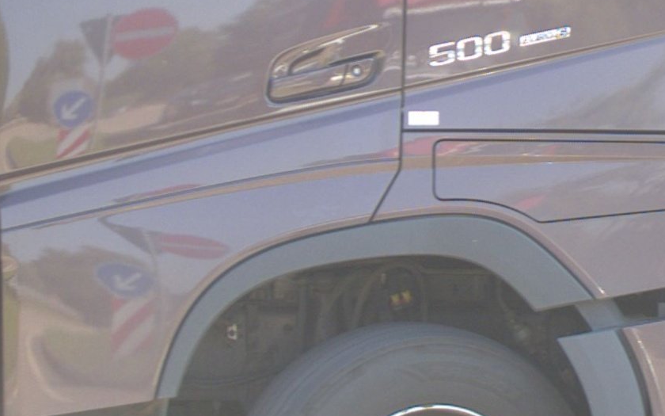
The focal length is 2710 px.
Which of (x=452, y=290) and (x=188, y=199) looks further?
(x=452, y=290)

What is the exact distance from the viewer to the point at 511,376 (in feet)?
23.2

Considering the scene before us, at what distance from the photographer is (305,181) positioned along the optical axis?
7.13 metres

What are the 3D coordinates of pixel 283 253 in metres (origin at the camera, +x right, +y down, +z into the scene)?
(-0.13, 0.12, 7.14)

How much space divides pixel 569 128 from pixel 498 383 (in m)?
0.69

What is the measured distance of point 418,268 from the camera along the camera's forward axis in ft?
23.0

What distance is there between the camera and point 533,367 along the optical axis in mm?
7079

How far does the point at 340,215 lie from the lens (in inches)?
280

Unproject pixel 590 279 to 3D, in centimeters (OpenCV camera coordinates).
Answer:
(67, 19, 705)

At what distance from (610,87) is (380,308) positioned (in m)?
1.09

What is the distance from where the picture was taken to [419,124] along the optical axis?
7121 mm

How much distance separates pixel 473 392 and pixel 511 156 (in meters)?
0.62

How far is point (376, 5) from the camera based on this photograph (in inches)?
280

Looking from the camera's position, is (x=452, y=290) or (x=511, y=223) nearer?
(x=511, y=223)

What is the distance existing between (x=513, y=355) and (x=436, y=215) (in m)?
0.42

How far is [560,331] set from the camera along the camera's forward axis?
25.7ft

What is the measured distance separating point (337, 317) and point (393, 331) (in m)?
0.19

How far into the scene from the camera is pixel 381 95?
711cm

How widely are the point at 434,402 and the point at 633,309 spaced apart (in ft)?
1.90

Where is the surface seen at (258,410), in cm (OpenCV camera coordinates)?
(-22, 60, 810)
